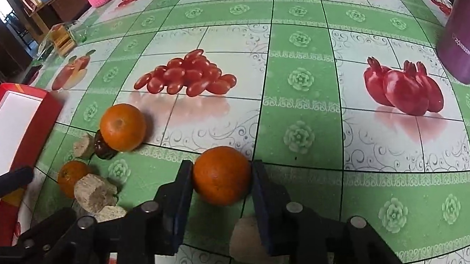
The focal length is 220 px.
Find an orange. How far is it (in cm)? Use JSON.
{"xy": [221, 170], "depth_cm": 10.3}
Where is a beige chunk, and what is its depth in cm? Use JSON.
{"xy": [95, 194], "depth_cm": 11.6}
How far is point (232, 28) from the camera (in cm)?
20.8
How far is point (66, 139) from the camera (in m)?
0.180
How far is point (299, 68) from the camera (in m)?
0.161
